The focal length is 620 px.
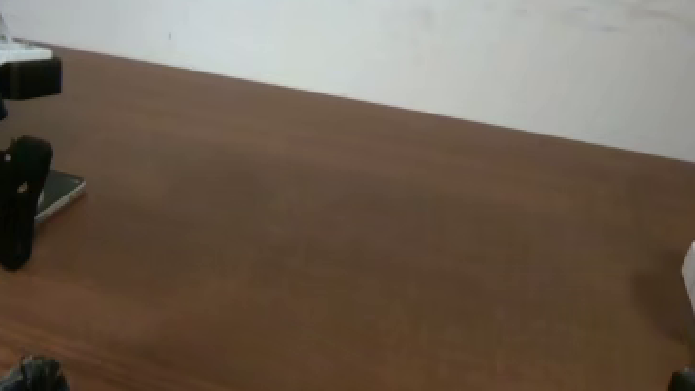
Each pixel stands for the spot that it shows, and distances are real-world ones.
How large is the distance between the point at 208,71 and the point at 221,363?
41.8cm

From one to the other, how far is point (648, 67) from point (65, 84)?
1.828 ft

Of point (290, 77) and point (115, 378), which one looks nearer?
point (115, 378)

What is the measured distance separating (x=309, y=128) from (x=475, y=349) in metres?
0.289

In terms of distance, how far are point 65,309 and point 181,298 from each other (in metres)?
0.062

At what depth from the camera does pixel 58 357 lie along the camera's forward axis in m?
0.319

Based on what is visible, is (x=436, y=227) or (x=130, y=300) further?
(x=436, y=227)

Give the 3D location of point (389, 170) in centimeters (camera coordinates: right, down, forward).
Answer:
(3.6, -2.1, 51.4)

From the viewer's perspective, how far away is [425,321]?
1.187ft

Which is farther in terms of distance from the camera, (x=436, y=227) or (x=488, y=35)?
(x=488, y=35)

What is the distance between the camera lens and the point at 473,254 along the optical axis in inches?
16.61

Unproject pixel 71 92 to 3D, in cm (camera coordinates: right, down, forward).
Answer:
(-26.4, -9.9, 59.7)

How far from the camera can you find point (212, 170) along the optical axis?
19.29 inches

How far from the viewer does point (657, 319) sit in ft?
1.249

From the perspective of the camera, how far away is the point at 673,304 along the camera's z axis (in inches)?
15.48

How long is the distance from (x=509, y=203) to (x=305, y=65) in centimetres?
26.8

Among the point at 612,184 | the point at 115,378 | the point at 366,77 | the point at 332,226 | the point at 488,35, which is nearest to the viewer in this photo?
the point at 115,378

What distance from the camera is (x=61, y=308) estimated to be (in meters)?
0.350

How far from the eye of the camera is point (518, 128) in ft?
2.011

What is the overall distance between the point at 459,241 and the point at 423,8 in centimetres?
25.5

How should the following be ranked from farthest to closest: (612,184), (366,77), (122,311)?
(366,77) → (612,184) → (122,311)

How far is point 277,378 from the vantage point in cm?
31.8

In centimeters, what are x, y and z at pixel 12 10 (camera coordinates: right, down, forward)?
(-37.3, -20.7, 69.0)
